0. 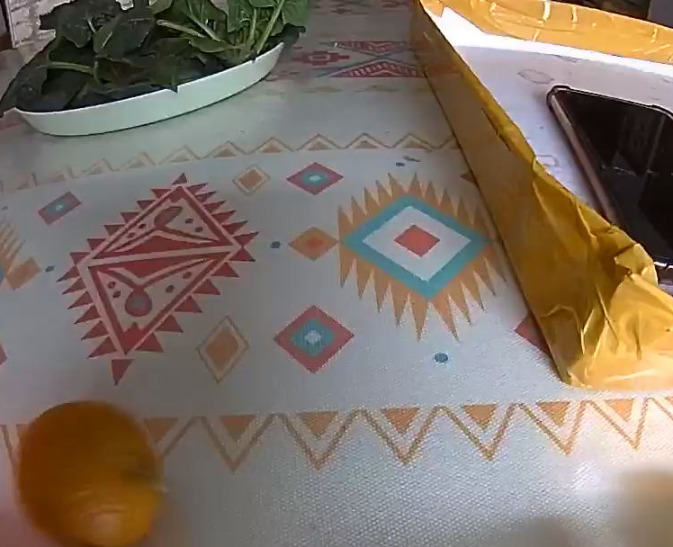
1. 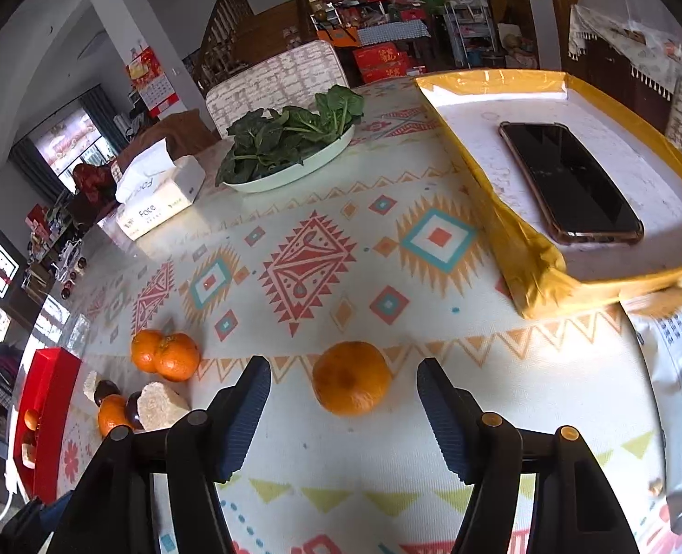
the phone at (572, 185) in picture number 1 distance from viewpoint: 5.5 inches.
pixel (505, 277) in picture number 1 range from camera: 5.3 inches.
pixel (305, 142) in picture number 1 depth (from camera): 9.7 inches.
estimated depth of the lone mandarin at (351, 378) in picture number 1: 4.1 inches.
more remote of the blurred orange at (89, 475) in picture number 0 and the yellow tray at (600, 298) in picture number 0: The yellow tray.
